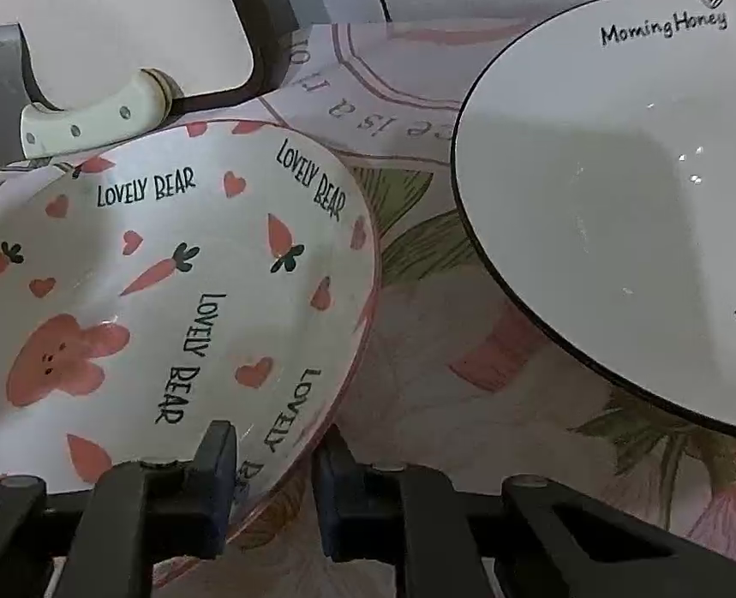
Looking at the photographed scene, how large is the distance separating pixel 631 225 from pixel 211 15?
8.56 inches

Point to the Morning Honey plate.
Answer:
(710, 208)

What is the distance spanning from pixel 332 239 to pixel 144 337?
3.00 inches

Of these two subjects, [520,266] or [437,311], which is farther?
[437,311]

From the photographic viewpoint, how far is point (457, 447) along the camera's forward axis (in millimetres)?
168

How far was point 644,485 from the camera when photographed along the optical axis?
14.6 centimetres

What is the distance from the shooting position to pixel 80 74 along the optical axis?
329 millimetres

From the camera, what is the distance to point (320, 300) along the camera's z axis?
184mm

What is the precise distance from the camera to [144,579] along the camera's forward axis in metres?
0.066

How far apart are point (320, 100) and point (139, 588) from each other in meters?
0.261

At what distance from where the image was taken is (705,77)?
0.696 feet

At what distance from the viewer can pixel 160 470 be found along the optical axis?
0.315 feet

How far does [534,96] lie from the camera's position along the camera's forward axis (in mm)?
210

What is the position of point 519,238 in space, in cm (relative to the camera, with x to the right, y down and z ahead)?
(4.2, -1.6, 17.1)

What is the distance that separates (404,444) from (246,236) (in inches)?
3.60

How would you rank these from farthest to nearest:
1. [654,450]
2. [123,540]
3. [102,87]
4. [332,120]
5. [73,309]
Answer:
[102,87], [332,120], [73,309], [654,450], [123,540]

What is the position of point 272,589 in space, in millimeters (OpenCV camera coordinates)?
(-23, 76, 151)

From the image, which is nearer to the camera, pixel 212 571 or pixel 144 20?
pixel 212 571
